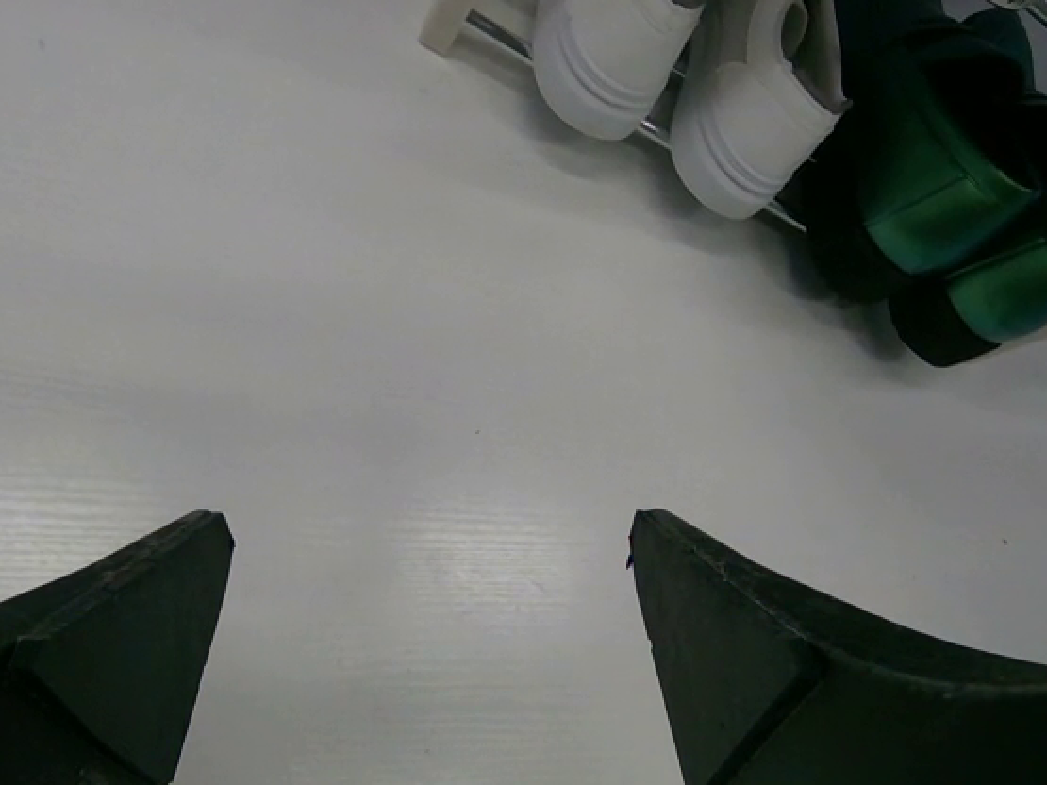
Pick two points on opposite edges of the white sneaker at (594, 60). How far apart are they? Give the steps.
True size ≈ 7.3 cm
Opposite edges: (534, 60), (676, 60)
Size in pixels = 676 - 534 = 142 px
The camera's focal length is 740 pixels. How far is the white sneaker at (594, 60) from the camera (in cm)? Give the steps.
Depth = focal length · true size / size in pixels = 740 · 7.3 / 142 = 38.0 cm
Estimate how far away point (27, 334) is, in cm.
29.5
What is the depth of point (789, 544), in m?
0.44
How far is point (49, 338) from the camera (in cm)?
29.8
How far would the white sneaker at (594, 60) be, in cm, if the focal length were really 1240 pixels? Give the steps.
Depth = focal length · true size / size in pixels = 1240 · 7.3 / 142 = 63.7 cm
